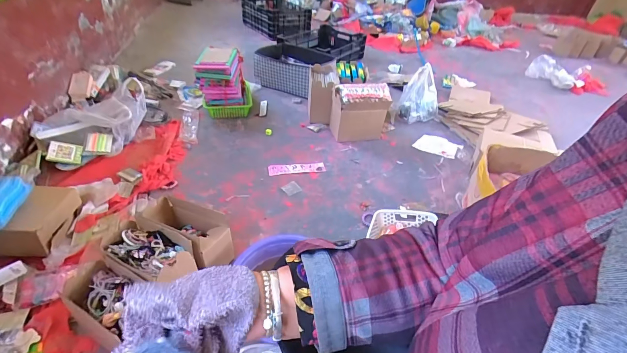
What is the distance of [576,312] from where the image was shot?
5.26 inches

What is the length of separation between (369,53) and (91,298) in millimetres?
2465

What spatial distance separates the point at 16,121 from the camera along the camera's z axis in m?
1.201

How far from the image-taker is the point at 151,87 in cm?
183.1

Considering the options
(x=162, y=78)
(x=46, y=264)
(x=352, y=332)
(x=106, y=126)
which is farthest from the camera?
(x=162, y=78)

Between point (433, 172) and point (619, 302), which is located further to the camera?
point (433, 172)

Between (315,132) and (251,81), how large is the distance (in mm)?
649

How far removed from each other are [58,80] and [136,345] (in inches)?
70.06

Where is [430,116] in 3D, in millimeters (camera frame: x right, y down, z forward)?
(650, -335, 1740)

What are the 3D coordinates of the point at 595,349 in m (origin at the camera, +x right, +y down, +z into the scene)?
(0.112, 0.069, 0.124)

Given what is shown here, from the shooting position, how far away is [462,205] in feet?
3.905

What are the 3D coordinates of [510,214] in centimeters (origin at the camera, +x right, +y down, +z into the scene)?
(14.0, 2.7, 22.2)

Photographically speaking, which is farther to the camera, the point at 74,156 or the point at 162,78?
the point at 162,78

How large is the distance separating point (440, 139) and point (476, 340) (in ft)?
4.947

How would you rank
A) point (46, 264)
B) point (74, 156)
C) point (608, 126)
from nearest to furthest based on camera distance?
point (608, 126)
point (46, 264)
point (74, 156)

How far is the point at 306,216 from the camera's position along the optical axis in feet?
3.579

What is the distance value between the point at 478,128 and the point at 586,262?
162.1 centimetres

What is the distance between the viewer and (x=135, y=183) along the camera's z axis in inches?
47.33

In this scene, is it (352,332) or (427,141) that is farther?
(427,141)

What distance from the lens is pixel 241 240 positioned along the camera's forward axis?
3.302 ft

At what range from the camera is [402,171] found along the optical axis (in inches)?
54.28

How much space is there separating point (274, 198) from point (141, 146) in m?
0.681

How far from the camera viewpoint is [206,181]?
1215mm
